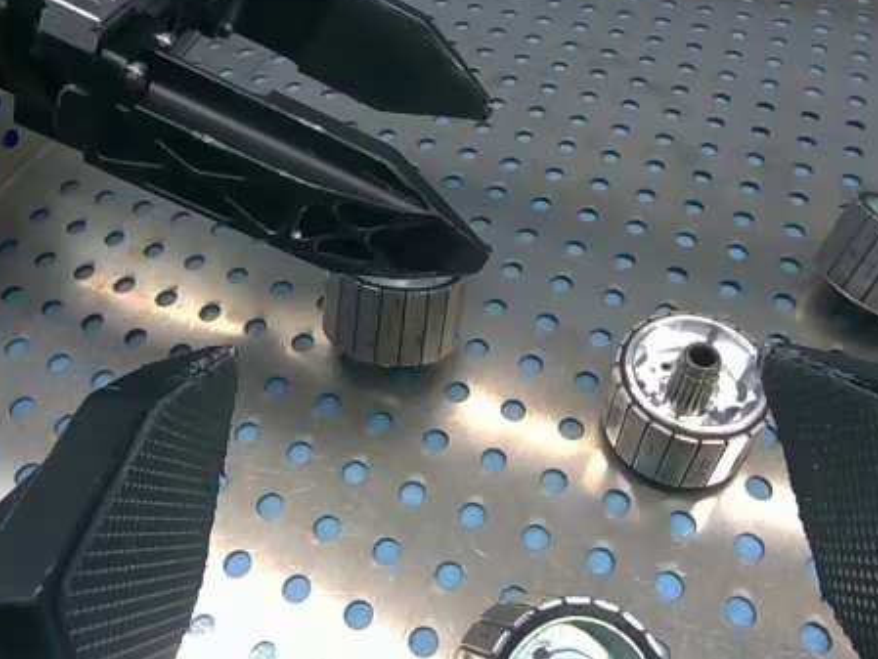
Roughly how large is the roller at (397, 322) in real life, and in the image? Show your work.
Real span ≈ 3.5 cm
Edges: (323, 320), (456, 324)
Span in pixels = √((456 - 323)² + (324 - 320)²) = 133 px
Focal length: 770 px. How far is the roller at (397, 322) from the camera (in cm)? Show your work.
Depth = focal length × real span / span in pixels = 770 × 3.5 / 133 = 20.3 cm
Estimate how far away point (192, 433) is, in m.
0.09
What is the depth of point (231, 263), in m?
0.24
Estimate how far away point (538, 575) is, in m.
0.18
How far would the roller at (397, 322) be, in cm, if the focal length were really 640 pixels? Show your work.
Depth = focal length × real span / span in pixels = 640 × 3.5 / 133 = 16.8 cm
